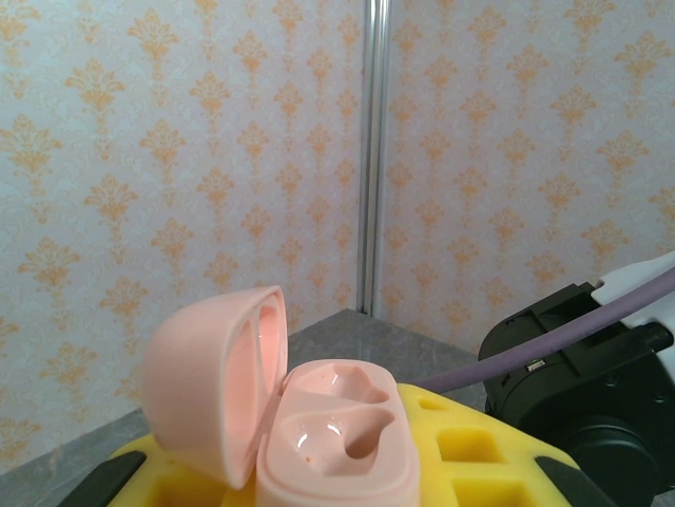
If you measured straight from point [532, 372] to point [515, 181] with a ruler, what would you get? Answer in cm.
57.0cm
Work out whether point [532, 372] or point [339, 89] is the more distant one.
point [339, 89]
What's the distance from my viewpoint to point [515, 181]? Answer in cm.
66.7cm
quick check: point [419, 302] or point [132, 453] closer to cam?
point [132, 453]
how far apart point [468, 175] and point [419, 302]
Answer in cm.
26.8cm
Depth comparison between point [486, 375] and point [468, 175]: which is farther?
point [468, 175]
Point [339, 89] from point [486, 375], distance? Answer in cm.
67.1cm
